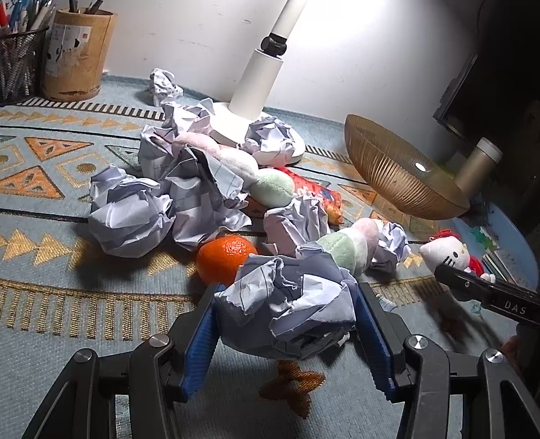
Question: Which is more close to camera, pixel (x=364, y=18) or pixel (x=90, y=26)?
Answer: pixel (x=90, y=26)

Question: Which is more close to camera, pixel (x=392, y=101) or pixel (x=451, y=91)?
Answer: pixel (x=451, y=91)

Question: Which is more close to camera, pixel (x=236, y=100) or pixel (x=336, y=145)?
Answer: pixel (x=236, y=100)

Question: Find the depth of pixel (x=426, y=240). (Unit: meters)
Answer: 0.369 metres

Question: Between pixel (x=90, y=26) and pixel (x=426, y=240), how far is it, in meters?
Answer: 0.552 metres

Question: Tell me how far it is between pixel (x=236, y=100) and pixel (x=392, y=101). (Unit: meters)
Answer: 0.362 metres

